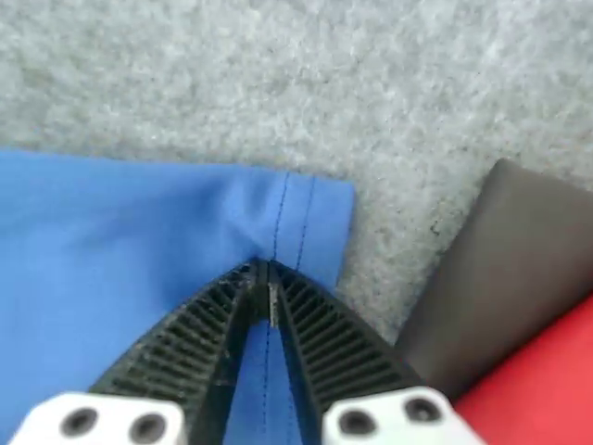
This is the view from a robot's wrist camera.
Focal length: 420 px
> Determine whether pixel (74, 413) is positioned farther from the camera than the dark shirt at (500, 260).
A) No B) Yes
A
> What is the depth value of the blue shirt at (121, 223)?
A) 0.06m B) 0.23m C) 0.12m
C
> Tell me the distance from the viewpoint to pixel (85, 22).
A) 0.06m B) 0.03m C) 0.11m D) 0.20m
C
